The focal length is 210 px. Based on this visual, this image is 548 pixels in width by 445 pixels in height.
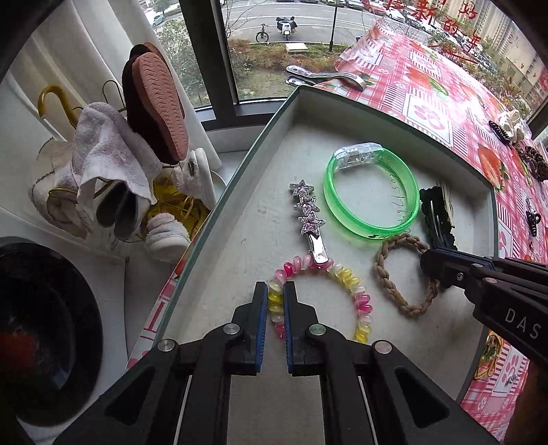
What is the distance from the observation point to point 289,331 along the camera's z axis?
8.4 centimetres

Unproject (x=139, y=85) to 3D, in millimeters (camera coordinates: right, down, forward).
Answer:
(-199, -216, 201)

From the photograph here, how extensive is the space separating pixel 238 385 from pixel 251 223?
11.4cm

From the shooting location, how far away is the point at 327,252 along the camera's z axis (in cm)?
13.7

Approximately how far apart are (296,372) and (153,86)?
37.6cm

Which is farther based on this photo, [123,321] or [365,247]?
[123,321]

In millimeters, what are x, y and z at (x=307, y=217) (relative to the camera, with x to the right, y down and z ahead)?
(21, -11, 141)

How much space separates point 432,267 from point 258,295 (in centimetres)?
11.9

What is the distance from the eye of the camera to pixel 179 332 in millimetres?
116

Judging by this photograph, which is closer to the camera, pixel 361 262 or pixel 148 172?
pixel 361 262

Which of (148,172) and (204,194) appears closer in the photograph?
(148,172)

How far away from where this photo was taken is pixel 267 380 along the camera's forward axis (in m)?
0.114

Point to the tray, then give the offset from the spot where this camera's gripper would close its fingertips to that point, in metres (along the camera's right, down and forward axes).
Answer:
(342, 102), offset (0.055, -0.144, 0.015)

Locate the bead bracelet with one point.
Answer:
(346, 277)

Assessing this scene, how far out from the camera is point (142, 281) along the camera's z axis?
2.219ft

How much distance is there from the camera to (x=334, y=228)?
0.464 feet

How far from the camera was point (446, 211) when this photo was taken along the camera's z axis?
5.35 inches

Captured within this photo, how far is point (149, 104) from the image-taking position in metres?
0.235

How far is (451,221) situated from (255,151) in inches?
6.67
